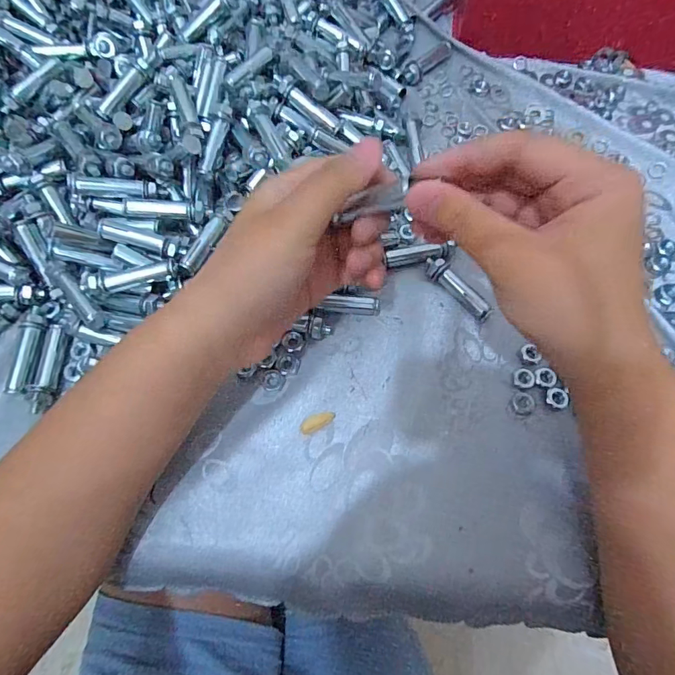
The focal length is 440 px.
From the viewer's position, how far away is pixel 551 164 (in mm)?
172

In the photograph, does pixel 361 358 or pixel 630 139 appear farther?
pixel 630 139

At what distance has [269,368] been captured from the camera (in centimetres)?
27.4

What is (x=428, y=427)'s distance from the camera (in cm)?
26.4

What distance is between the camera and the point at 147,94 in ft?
1.026

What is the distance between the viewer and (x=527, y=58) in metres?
0.376

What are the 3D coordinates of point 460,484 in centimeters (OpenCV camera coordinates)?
(7.1, 8.4, 25.3)

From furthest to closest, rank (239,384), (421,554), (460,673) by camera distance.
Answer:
1. (460,673)
2. (239,384)
3. (421,554)

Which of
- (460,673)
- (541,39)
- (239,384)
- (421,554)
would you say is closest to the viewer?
(421,554)

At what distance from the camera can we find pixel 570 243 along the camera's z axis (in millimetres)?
169

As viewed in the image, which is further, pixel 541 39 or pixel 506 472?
pixel 541 39

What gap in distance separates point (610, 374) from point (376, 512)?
14.1 cm

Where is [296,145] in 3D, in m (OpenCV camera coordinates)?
(-0.027, -0.129, 0.296)

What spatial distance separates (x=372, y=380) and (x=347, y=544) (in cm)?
9.5

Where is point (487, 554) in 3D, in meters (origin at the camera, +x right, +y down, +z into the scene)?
(0.082, 0.118, 0.240)

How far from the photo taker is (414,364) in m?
0.280

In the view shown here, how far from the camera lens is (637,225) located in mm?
172

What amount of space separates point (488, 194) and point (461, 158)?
0.032m

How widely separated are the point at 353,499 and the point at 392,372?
0.079 m

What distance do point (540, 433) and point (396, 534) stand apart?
0.342 feet

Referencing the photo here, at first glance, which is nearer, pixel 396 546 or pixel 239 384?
pixel 396 546

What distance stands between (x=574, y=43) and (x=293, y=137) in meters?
0.278

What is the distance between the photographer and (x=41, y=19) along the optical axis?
35.2cm
